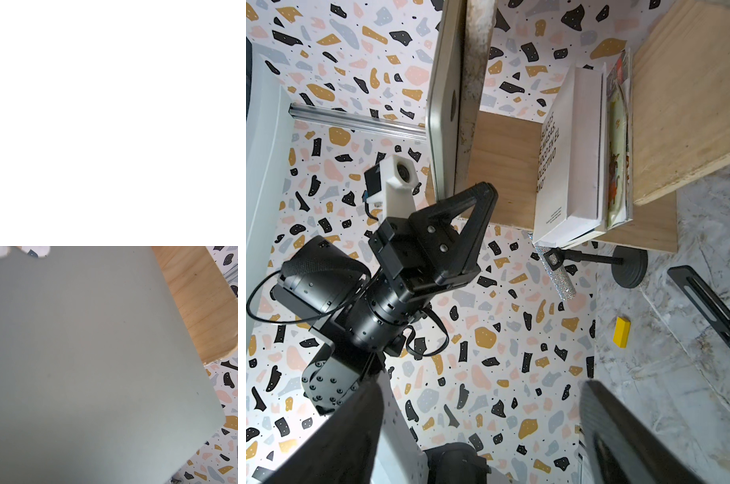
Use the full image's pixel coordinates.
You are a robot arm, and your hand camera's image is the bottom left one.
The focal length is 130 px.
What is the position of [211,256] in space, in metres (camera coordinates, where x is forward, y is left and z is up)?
(0.171, -0.103, 0.114)

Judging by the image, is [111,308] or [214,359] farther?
[214,359]

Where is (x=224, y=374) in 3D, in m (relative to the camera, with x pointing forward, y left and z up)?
(0.619, -0.430, -0.039)

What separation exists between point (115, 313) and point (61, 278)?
3.6cm

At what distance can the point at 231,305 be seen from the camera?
0.16 metres

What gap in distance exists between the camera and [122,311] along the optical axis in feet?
0.31

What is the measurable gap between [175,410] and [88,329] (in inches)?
2.79

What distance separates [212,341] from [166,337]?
0.261 ft

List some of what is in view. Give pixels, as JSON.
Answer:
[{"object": "laptop lid", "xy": [58, 369]}]

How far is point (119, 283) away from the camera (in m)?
0.10

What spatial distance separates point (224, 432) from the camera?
2.003 ft

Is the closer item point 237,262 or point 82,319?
point 82,319

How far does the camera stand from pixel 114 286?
9.7 centimetres

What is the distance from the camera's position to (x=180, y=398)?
0.323ft

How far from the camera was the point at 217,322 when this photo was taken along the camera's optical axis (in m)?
0.17

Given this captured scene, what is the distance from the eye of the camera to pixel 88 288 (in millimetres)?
79

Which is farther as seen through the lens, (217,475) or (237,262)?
(217,475)

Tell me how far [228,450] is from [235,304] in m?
0.67
